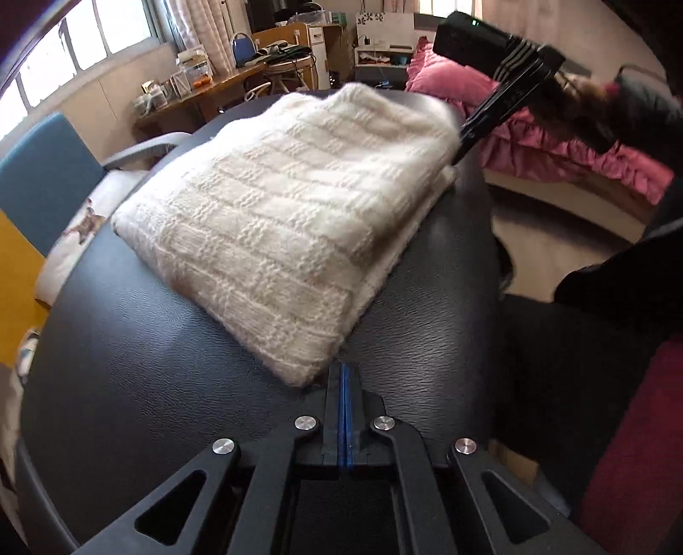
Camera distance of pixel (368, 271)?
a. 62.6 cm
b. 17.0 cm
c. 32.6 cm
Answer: b
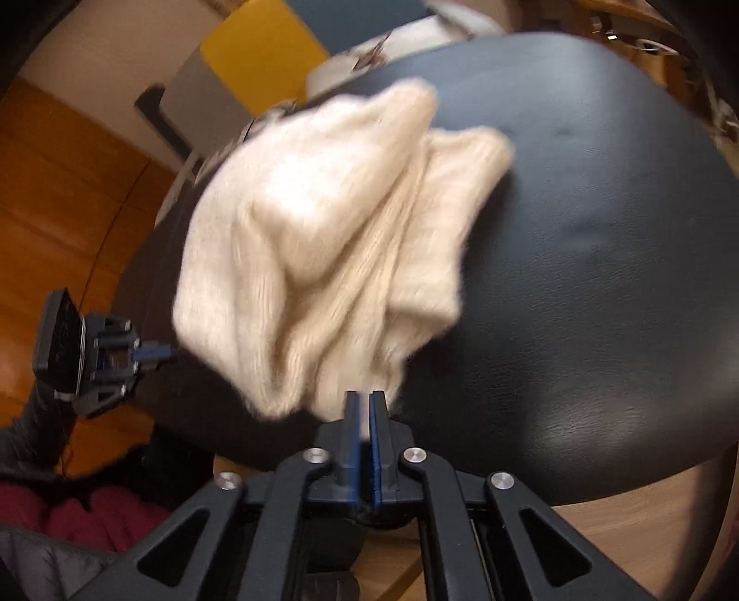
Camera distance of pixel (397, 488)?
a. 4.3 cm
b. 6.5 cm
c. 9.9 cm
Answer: b
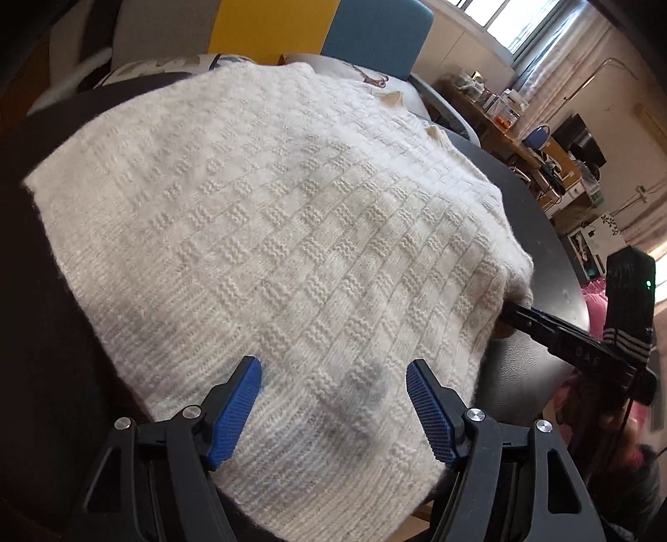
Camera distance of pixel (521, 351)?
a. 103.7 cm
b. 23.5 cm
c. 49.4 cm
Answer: b
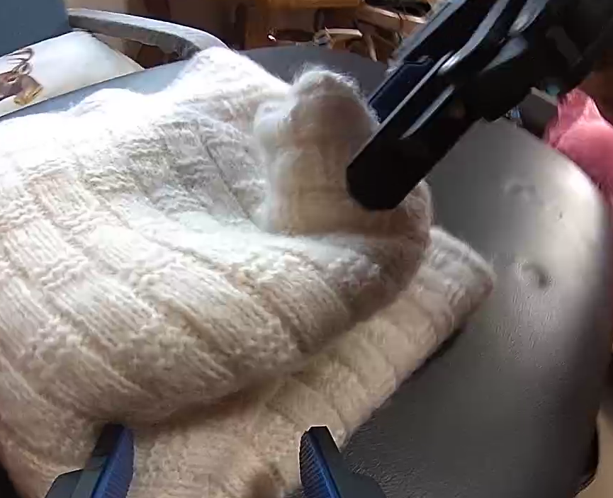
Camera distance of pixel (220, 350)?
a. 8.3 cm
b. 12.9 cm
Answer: b
